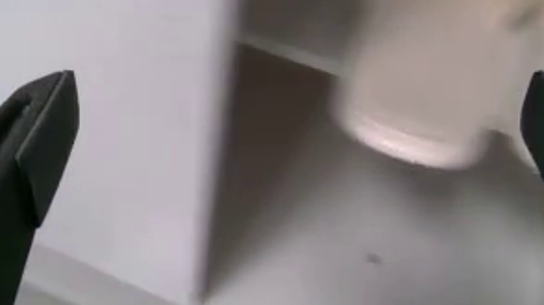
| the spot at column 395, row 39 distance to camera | 349mm |
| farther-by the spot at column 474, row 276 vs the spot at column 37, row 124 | 433mm |
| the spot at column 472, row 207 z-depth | 575mm |
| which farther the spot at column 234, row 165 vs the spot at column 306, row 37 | the spot at column 234, row 165 |
